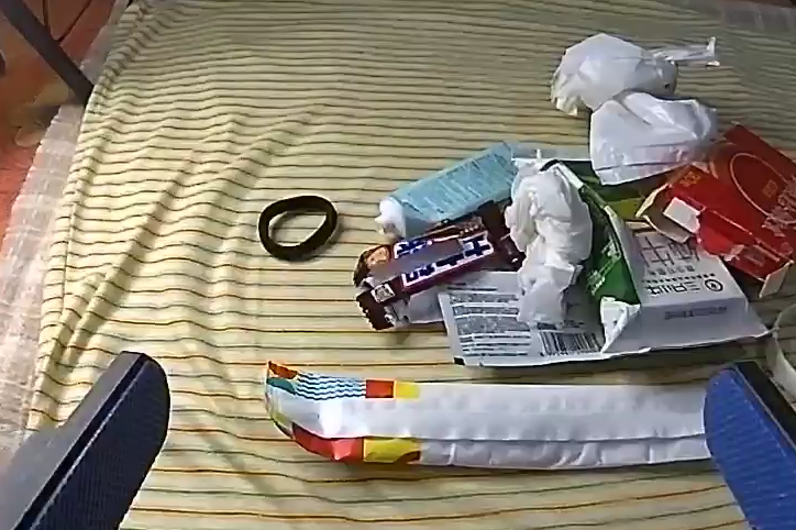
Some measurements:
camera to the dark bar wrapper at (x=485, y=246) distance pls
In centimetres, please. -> 34.0 cm
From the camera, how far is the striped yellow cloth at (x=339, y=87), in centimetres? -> 44.3 cm
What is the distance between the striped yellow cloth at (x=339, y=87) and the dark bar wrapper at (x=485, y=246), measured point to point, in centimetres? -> 16.4 cm
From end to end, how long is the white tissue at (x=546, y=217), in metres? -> 0.073 m
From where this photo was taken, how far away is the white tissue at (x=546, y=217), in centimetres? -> 31.7 cm
